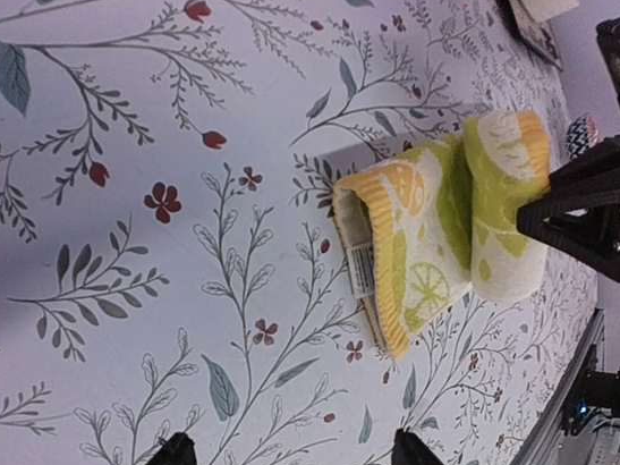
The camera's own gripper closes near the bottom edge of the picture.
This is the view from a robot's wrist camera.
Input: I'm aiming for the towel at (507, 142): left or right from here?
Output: It's right for the towel at (507, 142).
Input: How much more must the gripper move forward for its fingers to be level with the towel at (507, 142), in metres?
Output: 0.134 metres.
